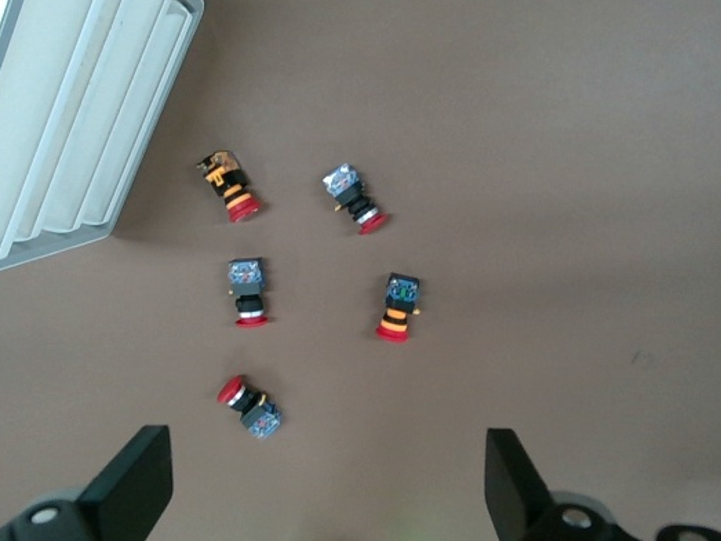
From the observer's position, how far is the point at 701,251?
0.631 metres

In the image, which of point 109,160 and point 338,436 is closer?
point 109,160

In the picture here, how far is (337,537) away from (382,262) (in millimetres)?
372

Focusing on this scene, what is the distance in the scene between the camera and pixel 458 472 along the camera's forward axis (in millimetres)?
689

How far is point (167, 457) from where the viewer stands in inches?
6.01

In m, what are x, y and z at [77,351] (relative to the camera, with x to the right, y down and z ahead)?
(-0.347, 0.099, 0.655)

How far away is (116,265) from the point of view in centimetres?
63.3

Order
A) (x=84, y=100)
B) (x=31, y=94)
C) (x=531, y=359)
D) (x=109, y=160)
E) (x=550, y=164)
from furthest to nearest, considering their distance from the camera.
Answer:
(x=531, y=359) > (x=550, y=164) > (x=109, y=160) > (x=84, y=100) > (x=31, y=94)

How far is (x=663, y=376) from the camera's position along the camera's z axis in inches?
26.11

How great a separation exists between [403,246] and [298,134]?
0.176 meters

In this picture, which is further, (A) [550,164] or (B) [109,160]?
(A) [550,164]

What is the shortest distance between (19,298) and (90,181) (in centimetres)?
22.1

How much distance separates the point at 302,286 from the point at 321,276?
26 mm

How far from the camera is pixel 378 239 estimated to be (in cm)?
62.7

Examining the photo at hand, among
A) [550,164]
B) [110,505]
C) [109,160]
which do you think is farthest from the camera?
[550,164]

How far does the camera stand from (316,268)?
63.4cm

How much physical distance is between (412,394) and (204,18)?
49.8 centimetres

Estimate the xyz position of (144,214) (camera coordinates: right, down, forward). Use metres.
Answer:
(-0.253, -0.065, 0.621)

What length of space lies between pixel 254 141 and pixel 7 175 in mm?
271

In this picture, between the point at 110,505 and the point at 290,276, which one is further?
the point at 290,276

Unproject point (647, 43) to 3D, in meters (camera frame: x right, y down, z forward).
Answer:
(0.319, -0.252, 0.582)

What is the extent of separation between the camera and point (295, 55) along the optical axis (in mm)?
585

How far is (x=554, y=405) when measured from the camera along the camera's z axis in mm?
671
